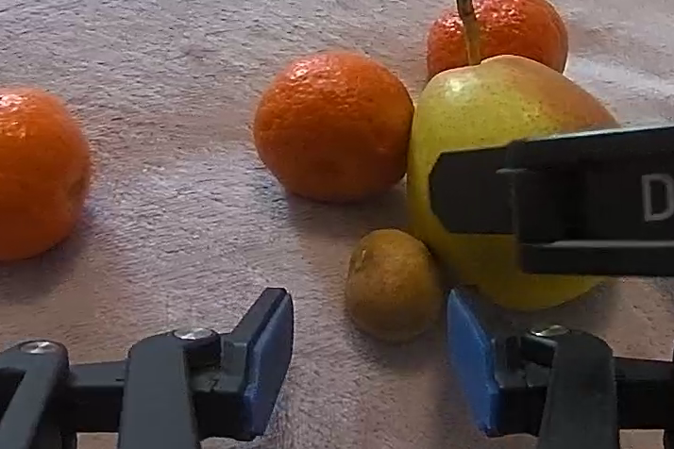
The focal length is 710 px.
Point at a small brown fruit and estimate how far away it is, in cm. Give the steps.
Location: (394, 283)
Endpoints: (388, 343), (402, 231)
Apparent size = sqrt((402 - 388)**2 + (343 - 231)**2) = 113 px
Physical size ~ 2.9 cm
Depth = focal length * physical size / apparent size = 710 * 2.9 / 113 = 18.2 cm
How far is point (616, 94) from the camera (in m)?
0.250
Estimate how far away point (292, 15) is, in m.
0.256
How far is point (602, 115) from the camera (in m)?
0.176
